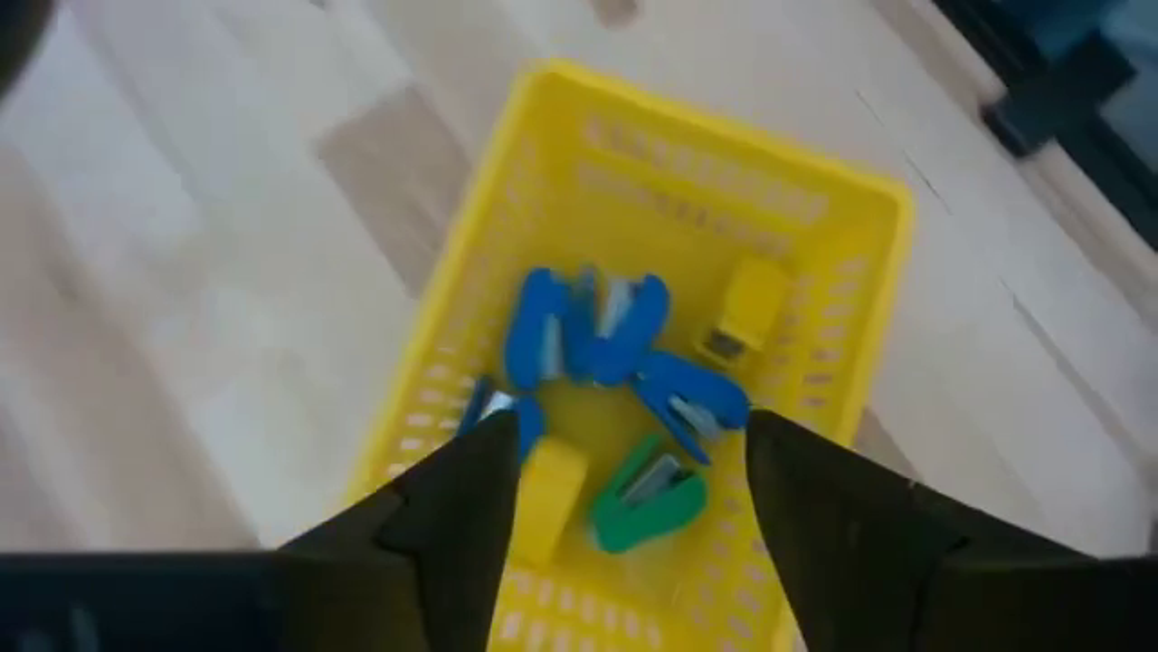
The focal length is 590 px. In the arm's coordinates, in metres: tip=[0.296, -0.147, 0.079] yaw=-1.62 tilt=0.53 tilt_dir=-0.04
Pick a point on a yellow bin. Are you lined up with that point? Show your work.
Yellow bin: at (628, 183)
Where the gripper would land: (615, 435)
Offset right in the picture ≈ 0.004 m
Offset up in the picture ≈ 0.083 m
Picture right, in the arm's axes = (cos(yaw), sin(yaw)) = (cos(-1.62), sin(-1.62)) = (-0.049, -0.999)
Picture up, in the arm's axes = (-sin(yaw), cos(yaw)) = (0.999, -0.049)
Move = offset right × picture right + offset up × picture up = 0.004 × (-0.049, -0.999) + 0.083 × (0.999, -0.049) = (0.083, -0.008) m
Goal = tip + move = (0.296, -0.147) + (0.083, -0.008) = (0.379, -0.155) m
Distance to move = √(0.083² + (-0.008)²) = 0.083 m
Lined up (within 0.02 m)? 0.083 ≥ 0.02, so no
